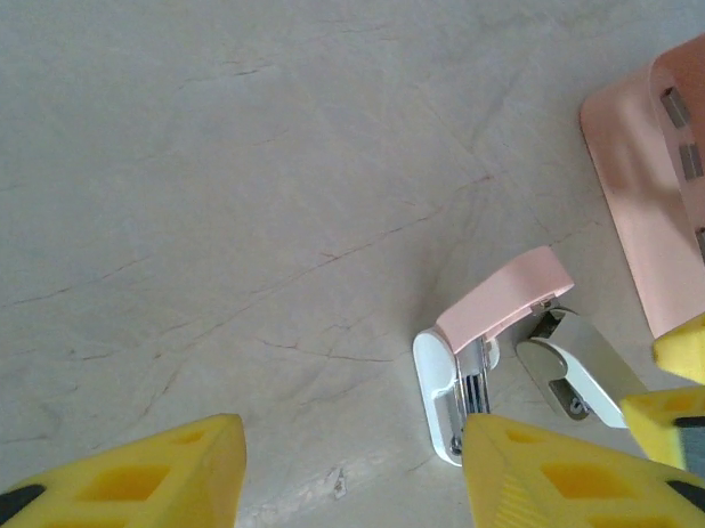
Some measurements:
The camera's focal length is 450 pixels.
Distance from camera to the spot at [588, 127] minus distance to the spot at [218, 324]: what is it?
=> About 0.098 m
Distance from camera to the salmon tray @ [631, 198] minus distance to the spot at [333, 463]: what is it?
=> About 0.077 m
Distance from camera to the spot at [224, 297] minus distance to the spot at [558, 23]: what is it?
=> About -0.101 m
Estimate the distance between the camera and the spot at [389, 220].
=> About 0.199 m
